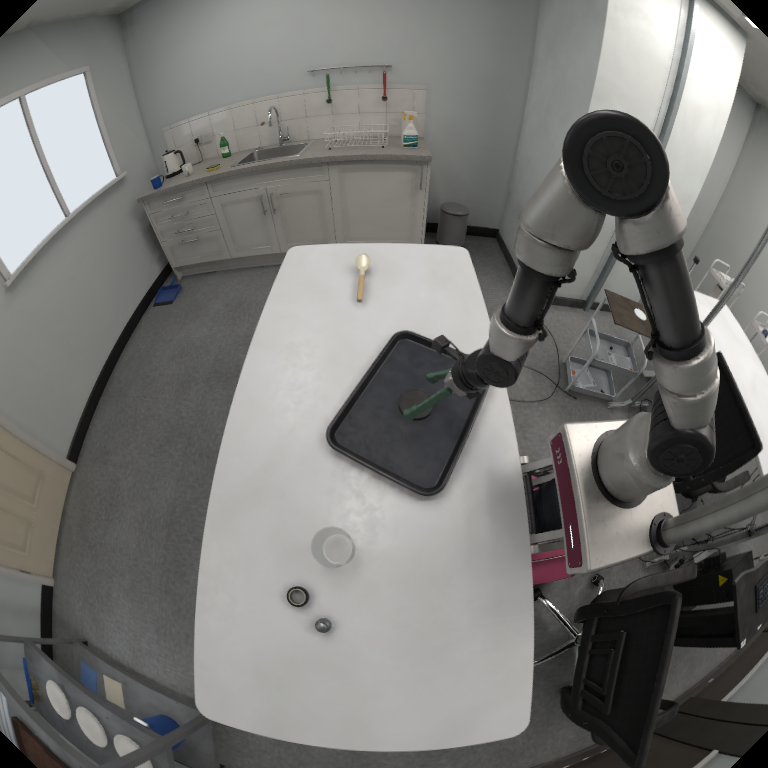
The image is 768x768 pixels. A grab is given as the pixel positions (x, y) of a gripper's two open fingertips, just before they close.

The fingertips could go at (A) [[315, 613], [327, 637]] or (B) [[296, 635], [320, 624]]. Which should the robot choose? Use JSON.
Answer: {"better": "A", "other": "finger_hits_object"}

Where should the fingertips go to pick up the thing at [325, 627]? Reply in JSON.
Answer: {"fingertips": [[315, 615], [334, 632]]}

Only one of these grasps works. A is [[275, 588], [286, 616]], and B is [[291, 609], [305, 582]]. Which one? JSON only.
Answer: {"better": "B", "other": "misses"}

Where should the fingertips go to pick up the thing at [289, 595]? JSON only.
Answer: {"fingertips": [[293, 582], [305, 610]]}

